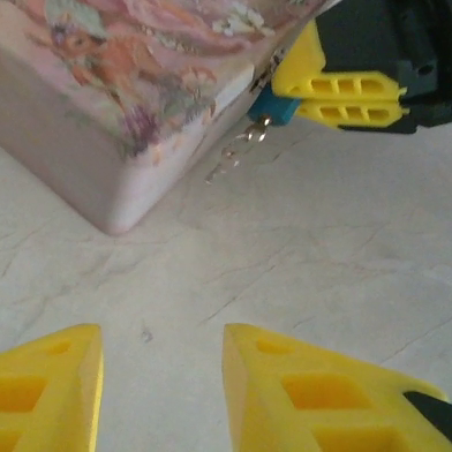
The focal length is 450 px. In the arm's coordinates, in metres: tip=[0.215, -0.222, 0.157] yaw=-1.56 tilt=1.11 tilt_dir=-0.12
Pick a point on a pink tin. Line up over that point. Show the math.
Pink tin: pixel (103, 31)
Where the gripper would land: (85, 436)
Offset right in the image: about -0.016 m (measured in the arm's xy plane; from this camera angle, the point appears right of the landing spot)
Offset up in the image: about 0.167 m
Image right, in the arm's axes = (cos(yaw), sin(yaw)) = (cos(-1.56), sin(-1.56)) = (0.011, -1.000)
Image up, in the arm's axes = (-sin(yaw), cos(yaw)) = (1.000, 0.011)
Move = offset right * image right + offset up * image up = -0.016 * (0.011, -1.000) + 0.167 * (1.000, 0.011) = (0.167, 0.018) m
New position = tip + move = (0.215, -0.222) + (0.167, 0.018) = (0.382, -0.204) m
Length of the move = sqrt(0.167^2 + 0.018^2) = 0.168 m
Lined up before moving (within 0.02 m)? 0.168 >= 0.02, so no
